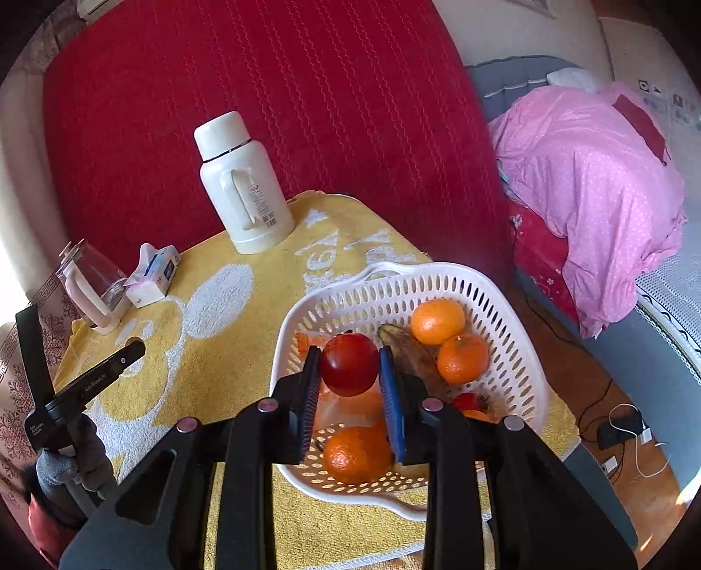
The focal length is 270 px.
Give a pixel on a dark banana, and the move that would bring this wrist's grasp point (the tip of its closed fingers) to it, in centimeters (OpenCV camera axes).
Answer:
(410,351), offset (4.9, 1.4, 7.5)

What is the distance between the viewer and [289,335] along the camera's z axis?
0.197 meters

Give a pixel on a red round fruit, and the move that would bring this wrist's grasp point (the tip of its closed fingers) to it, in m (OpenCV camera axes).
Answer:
(349,364), offset (0.000, -0.003, -0.016)

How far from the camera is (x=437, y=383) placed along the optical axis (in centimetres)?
18.5

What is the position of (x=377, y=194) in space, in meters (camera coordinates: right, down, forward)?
(0.101, -0.314, 0.868)

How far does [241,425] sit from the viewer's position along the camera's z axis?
66 mm

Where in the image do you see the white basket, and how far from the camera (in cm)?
(517, 333), 15.0 cm

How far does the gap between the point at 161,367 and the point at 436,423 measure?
37.8 cm

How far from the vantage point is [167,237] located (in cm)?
77.8

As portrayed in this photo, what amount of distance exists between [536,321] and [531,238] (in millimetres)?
354

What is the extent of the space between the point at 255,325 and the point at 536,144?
47.06 inches

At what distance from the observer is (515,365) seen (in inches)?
5.90

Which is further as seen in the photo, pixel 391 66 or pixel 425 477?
pixel 391 66

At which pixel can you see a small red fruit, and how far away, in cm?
(467,401), 16.4 cm

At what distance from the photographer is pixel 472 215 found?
952 millimetres

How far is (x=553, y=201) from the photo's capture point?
0.747 meters

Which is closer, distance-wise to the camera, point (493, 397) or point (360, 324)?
point (493, 397)

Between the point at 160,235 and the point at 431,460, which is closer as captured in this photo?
the point at 431,460

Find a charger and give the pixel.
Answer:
(622, 430)

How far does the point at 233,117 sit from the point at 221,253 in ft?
0.864

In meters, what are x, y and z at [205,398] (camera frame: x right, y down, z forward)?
(-0.157, 0.123, 0.251)

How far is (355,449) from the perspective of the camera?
130mm
